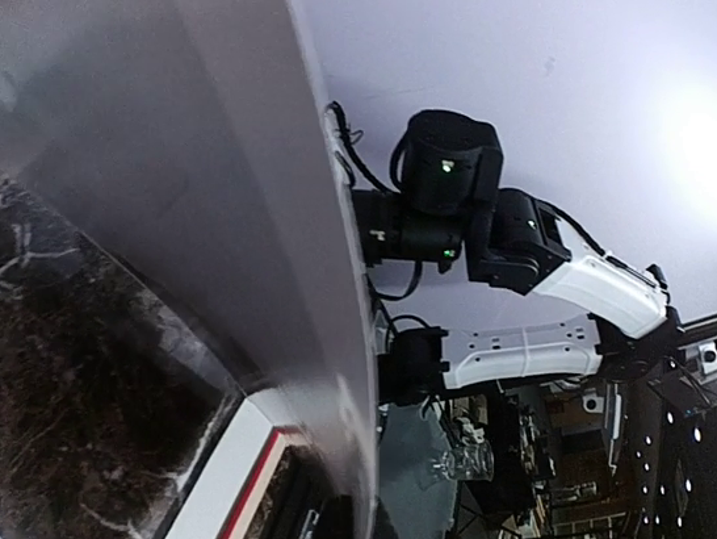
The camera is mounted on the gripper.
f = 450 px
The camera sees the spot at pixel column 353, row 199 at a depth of 14.0 inches.
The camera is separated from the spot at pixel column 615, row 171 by 22.9 inches.
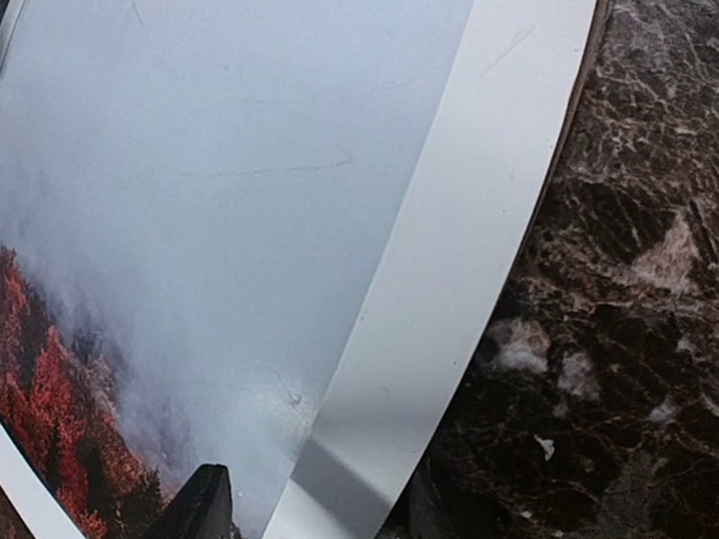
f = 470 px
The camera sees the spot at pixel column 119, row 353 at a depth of 5.5 inches.
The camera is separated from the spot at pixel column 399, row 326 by 3.8 inches.
